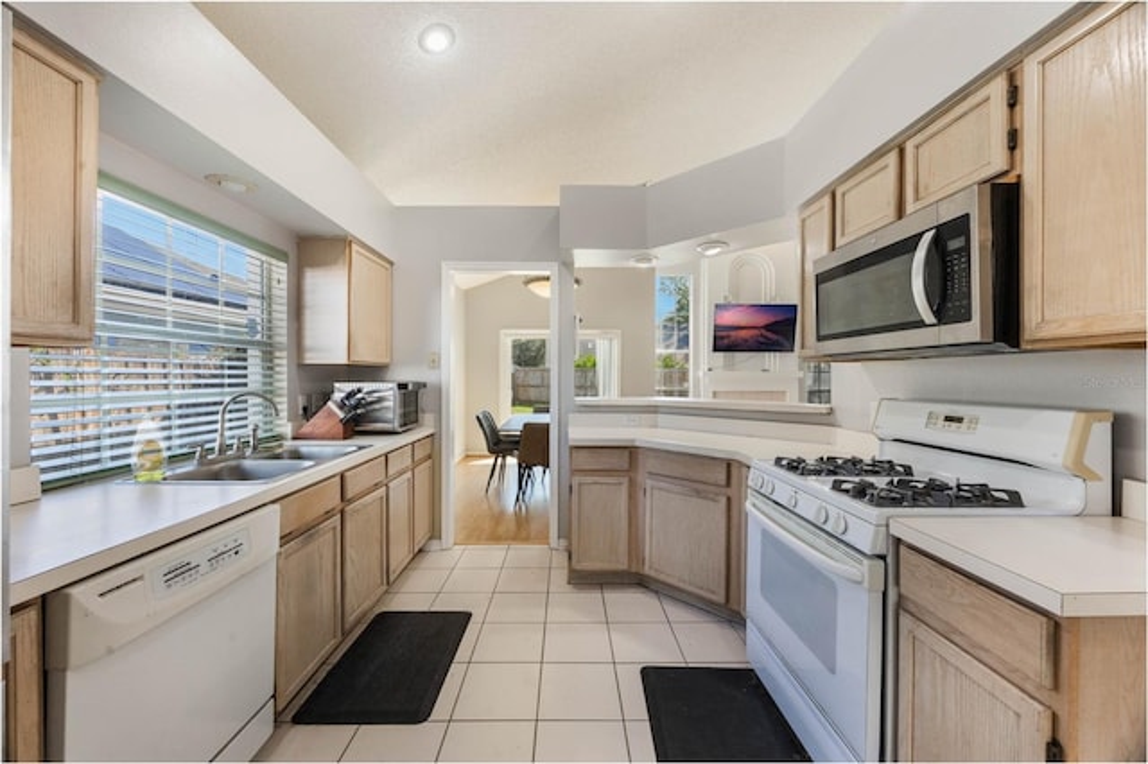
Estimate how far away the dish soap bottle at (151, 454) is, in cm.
159.9
